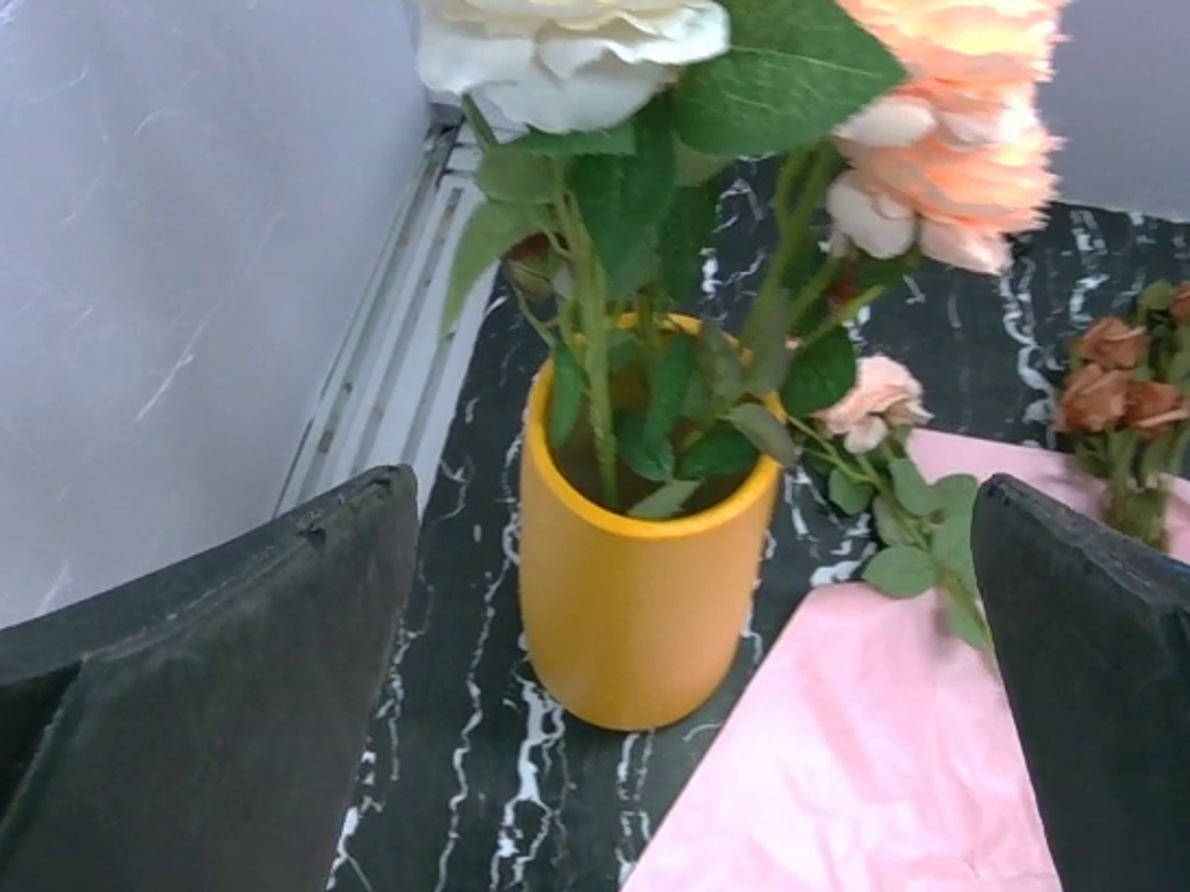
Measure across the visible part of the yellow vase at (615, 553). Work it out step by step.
Real size: about 9.8 cm
Edges: (520, 531), (753, 585)
Size in pixels = sqrt((753 - 520)^2 + (585 - 531)^2) = 239 px
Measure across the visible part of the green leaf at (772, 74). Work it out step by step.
Real size: about 3.6 cm
Edges: (699, 149), (840, 7)
Size in pixels = sqrt((840 - 699)^2 + (149 - 7)^2) = 200 px
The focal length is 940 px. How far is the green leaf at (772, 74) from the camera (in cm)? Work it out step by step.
Depth = focal length * real size / size in pixels = 940 * 3.6 / 200 = 16.9 cm
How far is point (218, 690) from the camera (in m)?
0.090
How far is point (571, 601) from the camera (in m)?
0.367
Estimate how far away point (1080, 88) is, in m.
0.667
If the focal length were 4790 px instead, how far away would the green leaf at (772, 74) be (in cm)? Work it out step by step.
Depth = focal length * real size / size in pixels = 4790 * 3.6 / 200 = 86.2 cm
